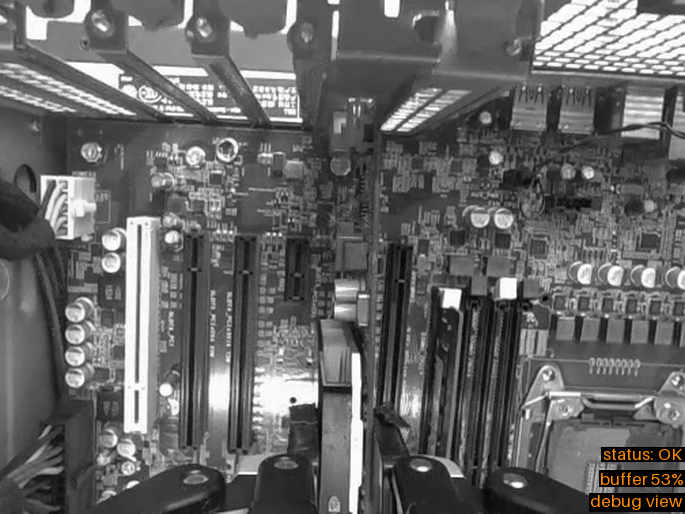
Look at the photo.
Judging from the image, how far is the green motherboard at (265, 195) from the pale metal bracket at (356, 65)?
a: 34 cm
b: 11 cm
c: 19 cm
b
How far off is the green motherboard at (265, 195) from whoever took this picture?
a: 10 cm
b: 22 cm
b
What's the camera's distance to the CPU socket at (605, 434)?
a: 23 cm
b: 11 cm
a
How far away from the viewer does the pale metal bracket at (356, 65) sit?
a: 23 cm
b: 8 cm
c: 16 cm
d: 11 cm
d
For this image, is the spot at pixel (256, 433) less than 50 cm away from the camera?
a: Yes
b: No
a
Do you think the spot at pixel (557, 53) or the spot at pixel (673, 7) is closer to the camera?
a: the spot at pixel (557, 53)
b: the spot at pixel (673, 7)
b
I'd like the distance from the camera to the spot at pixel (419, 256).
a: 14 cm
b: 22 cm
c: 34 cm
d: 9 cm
b
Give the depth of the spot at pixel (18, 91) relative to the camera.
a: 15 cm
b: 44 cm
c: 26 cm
a
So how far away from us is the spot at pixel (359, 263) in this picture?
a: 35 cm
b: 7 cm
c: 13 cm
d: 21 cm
d
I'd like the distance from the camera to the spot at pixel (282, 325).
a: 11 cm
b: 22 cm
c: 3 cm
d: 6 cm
b
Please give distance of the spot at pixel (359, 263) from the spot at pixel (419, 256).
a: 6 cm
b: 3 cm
b
